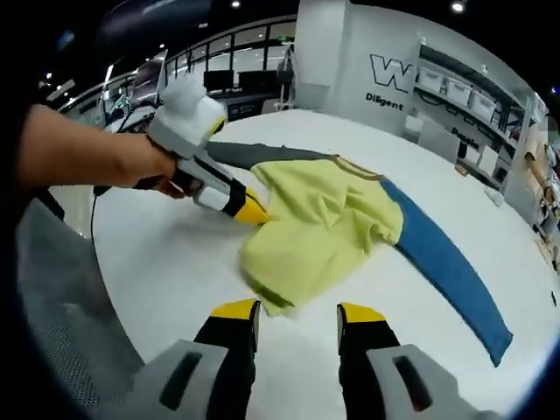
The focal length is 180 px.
[request] The surface at (385, 129) vs the surface at (362, 291): how much deeper into the scene is the first (centimeters)? Answer in JSON.
[reply] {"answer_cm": 190.5}
[request] The surface at (146, 221) vs the surface at (171, 87): how much deeper into the scene is the first (centimeters)? Answer in JSON.
[reply] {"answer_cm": 12.5}
[request] The surface at (304, 95) vs the surface at (240, 250): how much deeper into the scene is the first (centimeters)? Answer in JSON.
[reply] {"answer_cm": 178.7}
[request] Find the distance between the surface at (269, 317) and the camera. (Unit: centimeters) Answer in JSON.
[reply] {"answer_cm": 15.7}
